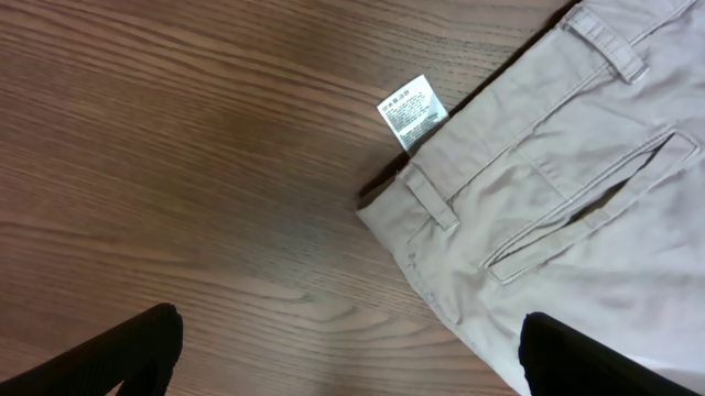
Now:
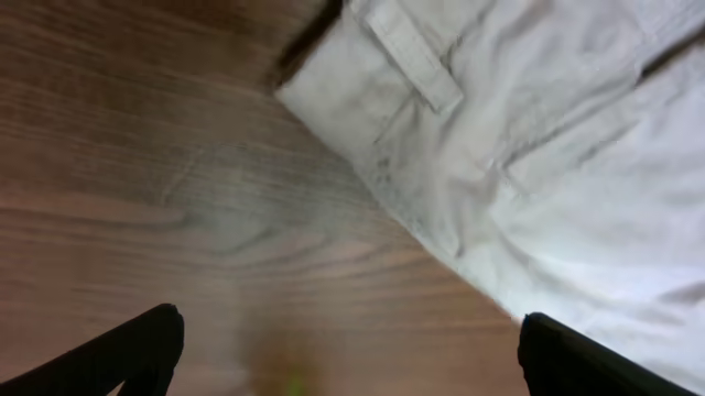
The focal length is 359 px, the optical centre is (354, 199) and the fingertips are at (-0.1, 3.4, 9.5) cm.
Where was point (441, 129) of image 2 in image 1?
[447, 239]
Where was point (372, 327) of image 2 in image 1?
[419, 393]
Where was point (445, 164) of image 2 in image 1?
[450, 261]
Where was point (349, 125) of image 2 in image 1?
[393, 232]
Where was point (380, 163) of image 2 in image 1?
[410, 255]
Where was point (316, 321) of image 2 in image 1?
[378, 383]
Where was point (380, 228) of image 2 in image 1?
[424, 312]
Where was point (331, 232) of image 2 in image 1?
[392, 313]
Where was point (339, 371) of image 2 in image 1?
out of view
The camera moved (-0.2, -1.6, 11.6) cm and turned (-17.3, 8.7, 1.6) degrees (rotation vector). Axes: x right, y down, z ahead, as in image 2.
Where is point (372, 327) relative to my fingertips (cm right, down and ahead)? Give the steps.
In image 1: (419, 393)
Lens distortion: small
With the camera's turn undone = (419, 393) rotated by (17.3, -8.7, -1.6) degrees = (363, 267)
Shift in y = 267 - 327 = -60 px
Pixels from centre = 267 - 199 = 68 px
Depth = (focal length * move down - pixels from centre * move ahead) / shift = (359 * (-1.6) - 68 * 11.6) / (-60) = (-574.4 - 788.8) / (-60) = -1363.2 / (-60) = 22.7 cm
Right of the camera = (x - centre x) * depth / focal length = (372 - 354) * 22.7 / 359 = 1.1 cm
Down from the camera = (y - centre y) * depth / focal length = (327 - 199) * 22.7 / 359 = 8.1 cm
From the fingertips = (right, down, depth) - fingertips = (1.1, 8.1, 22.7) - (-0.1, 3.4, 9.5) = (1.2, 4.7, 13.2) cm
Is that point where the fingertips would close? no
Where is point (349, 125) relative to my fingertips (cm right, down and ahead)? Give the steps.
In image 1: (393, 232)
Lens distortion: too large to triangulate
Estimated depth: about 15.5 cm
Right of the camera = (x - centre x) * depth / focal length = (349 - 354) * 15.5 / 359 = -0.2 cm
Down from the camera = (y - centre y) * depth / focal length = (125 - 199) * 15.5 / 359 = -3.2 cm
From the fingertips = (right, down, depth) - fingertips = (-0.2, -3.2, 15.5) - (-0.1, 3.4, 9.5) = (-0.1, -6.6, 6.0) cm
Is that point where the fingertips would close? no
